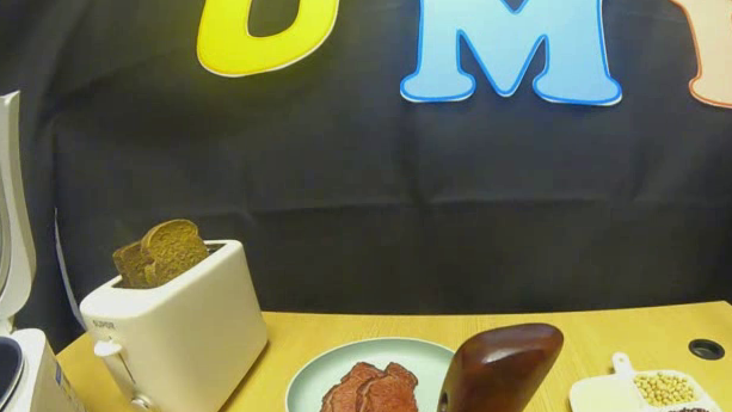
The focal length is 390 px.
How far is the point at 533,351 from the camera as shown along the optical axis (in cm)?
7.2

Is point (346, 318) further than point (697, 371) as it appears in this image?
Yes

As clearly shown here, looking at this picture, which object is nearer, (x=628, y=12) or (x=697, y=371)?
(x=697, y=371)

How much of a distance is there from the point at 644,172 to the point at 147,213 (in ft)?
3.04

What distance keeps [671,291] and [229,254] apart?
2.336 ft

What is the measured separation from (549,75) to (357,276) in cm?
48.5

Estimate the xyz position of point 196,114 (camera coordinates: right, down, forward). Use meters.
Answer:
(-0.323, -0.201, 0.651)

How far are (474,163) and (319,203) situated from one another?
25.7cm

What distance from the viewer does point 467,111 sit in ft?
1.84

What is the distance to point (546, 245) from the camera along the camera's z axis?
0.56 meters

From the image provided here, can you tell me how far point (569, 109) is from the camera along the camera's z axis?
1.711 feet

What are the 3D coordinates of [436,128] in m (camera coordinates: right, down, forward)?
(0.103, -0.137, 0.574)

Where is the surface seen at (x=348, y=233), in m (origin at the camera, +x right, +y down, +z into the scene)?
(-0.030, 0.050, 0.627)

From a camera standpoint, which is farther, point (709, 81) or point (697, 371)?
point (709, 81)

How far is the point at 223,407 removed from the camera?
364 mm

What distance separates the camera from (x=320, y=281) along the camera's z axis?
2.138ft

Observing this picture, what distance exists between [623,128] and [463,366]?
598 millimetres

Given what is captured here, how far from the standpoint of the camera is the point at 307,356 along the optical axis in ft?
1.53

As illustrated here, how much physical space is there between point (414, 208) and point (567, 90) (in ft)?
1.07

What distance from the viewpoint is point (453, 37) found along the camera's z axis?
551 millimetres

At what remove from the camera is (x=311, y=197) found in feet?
2.07
